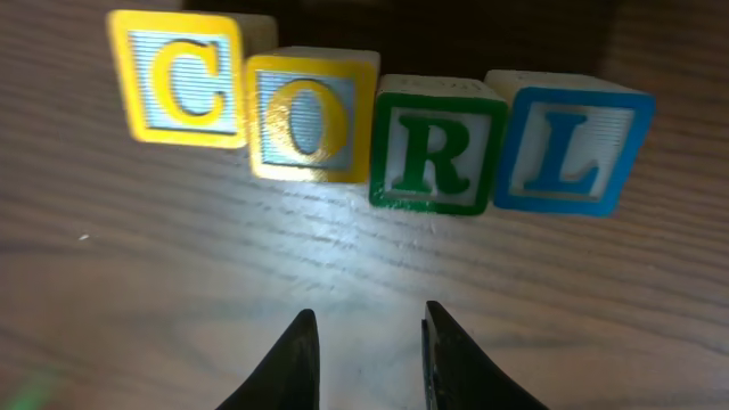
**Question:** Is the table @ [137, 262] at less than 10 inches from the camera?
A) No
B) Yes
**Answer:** B) Yes

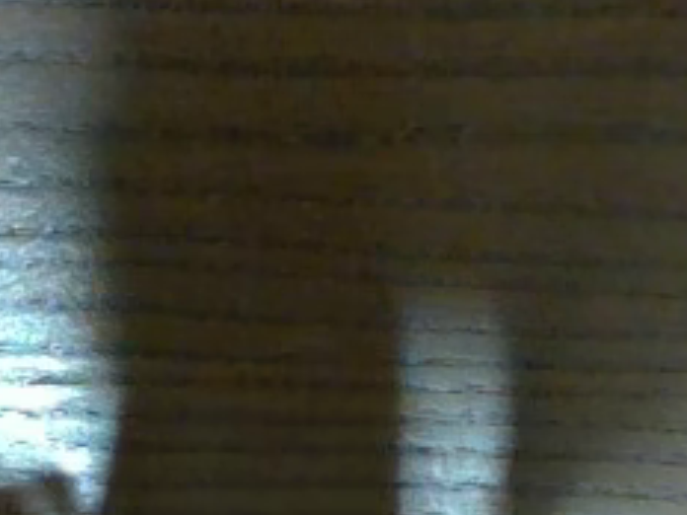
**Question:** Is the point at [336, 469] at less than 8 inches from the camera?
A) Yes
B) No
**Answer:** A) Yes

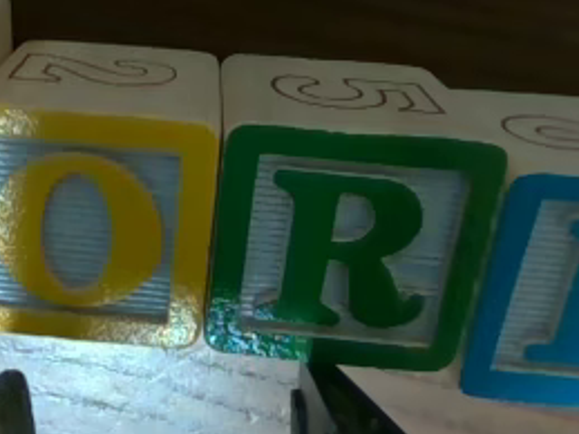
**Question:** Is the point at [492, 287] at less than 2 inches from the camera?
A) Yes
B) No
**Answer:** B) No

